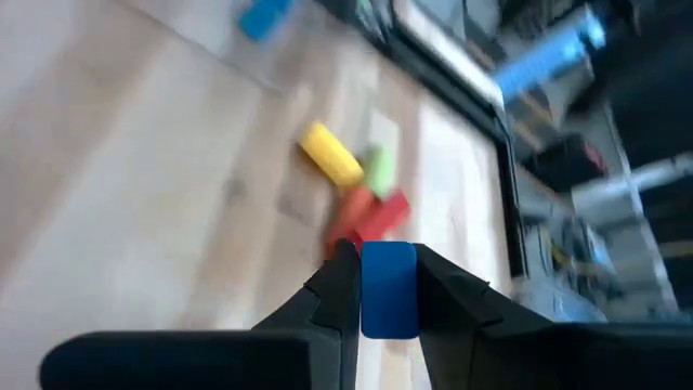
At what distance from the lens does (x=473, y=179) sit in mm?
525

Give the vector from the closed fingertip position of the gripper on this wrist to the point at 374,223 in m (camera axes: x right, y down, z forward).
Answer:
(0.008, 0.003, 0.190)

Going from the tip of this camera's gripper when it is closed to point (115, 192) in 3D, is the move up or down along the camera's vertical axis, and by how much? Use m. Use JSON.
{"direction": "up", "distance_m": 0.022}

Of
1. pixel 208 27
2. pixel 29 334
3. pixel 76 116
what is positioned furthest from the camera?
pixel 208 27

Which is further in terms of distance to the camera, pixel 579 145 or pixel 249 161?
pixel 579 145

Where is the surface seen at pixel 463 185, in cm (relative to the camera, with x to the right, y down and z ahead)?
(15.8, -1.7, 50.0)

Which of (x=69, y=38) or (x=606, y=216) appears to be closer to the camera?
(x=69, y=38)

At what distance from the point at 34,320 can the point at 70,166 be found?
9.0 cm

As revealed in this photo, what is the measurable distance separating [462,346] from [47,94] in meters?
0.280

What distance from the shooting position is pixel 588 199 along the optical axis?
9.842 ft

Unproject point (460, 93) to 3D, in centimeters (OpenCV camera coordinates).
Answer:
(17.6, -17.0, 57.3)

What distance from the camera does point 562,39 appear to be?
158.1cm

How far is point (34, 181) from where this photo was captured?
202 millimetres

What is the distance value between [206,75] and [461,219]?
13.51 inches

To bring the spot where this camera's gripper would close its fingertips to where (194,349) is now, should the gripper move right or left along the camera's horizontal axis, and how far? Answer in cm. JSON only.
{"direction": "left", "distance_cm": 2.7}

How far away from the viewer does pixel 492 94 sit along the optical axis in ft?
2.143

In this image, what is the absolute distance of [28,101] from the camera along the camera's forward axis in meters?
0.214

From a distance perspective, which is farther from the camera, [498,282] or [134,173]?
[498,282]

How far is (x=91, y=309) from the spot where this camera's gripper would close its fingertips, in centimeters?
18.7

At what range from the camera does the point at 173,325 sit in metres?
0.220

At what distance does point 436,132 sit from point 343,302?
469 mm

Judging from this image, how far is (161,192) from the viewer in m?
0.244

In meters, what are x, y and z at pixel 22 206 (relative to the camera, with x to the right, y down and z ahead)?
(-0.184, 0.005, 0.195)

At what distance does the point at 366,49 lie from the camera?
46.8cm

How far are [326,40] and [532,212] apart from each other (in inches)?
15.49

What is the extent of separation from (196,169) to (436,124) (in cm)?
35.7

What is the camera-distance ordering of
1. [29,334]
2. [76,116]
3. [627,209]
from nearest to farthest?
1. [29,334]
2. [76,116]
3. [627,209]
